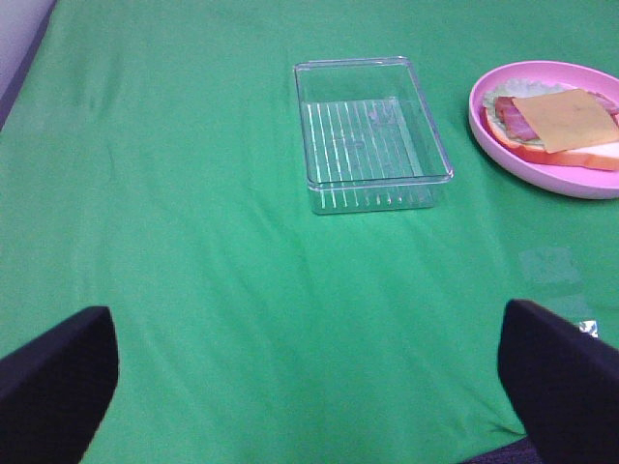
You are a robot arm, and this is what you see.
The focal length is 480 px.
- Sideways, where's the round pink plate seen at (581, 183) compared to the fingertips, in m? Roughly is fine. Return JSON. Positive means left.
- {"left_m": -0.26}
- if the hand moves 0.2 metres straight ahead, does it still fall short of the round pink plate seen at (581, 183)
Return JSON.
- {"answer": true}
